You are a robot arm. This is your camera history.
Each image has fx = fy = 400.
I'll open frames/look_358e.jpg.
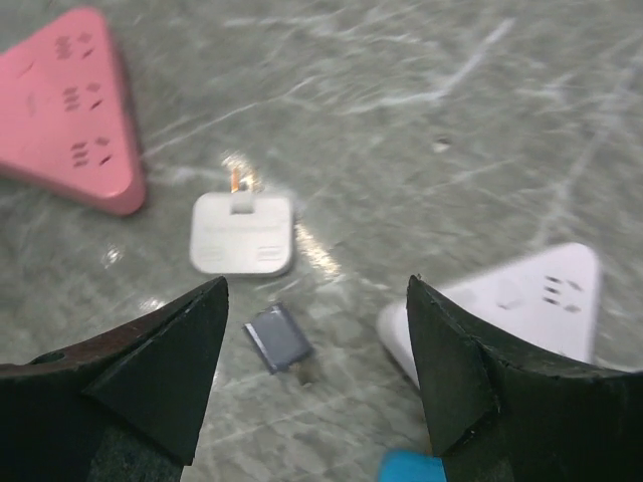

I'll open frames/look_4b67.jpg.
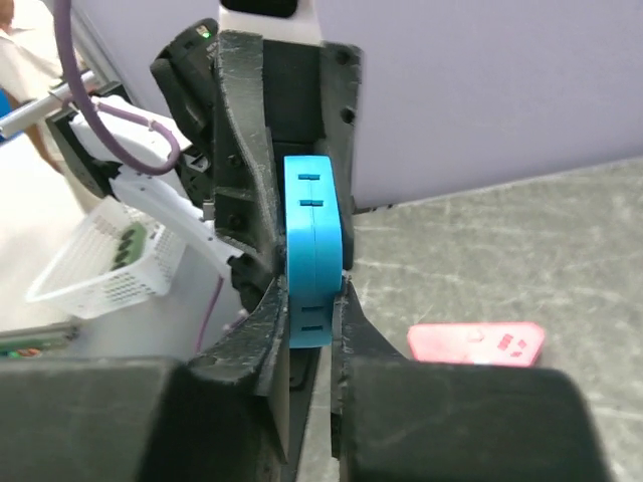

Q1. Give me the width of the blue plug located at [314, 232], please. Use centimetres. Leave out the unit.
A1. 1.7

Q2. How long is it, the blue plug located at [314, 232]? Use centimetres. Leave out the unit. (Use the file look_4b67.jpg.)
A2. 6.8

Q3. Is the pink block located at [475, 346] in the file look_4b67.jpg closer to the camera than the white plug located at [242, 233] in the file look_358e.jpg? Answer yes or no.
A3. no

